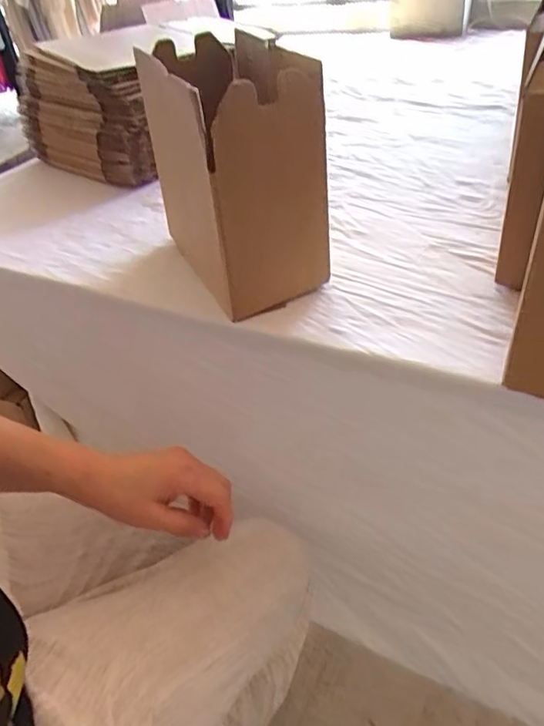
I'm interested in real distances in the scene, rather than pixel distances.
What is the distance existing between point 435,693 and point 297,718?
8.87 inches

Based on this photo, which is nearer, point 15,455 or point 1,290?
point 15,455

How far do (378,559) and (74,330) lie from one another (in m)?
0.421

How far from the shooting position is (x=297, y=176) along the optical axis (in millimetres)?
436

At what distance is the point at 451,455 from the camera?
46.3cm

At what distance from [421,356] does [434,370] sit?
0.017 m

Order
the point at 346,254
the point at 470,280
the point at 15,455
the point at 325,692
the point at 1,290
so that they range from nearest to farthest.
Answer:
the point at 15,455 → the point at 470,280 → the point at 346,254 → the point at 1,290 → the point at 325,692

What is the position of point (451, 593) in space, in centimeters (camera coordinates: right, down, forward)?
(18.9, 24.2, 60.0)

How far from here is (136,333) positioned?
570 millimetres

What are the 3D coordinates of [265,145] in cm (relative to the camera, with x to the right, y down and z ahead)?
(-0.5, -15.9, 41.8)

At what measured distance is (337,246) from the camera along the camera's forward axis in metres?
0.590

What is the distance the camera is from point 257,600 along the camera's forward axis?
1.699 feet

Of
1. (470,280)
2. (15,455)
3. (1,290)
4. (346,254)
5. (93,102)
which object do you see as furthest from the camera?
(93,102)

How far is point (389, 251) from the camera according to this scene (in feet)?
1.895

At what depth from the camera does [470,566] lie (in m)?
0.551

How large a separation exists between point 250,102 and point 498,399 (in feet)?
0.897

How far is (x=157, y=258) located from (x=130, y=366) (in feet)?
0.394

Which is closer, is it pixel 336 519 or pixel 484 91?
pixel 336 519

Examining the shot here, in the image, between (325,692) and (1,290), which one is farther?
(325,692)

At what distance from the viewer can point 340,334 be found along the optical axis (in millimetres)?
470

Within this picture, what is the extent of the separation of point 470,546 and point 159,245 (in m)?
0.445

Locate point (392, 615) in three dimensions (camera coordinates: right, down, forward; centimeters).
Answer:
(14.5, 30.3, 68.6)

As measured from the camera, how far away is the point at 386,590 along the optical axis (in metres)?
0.665
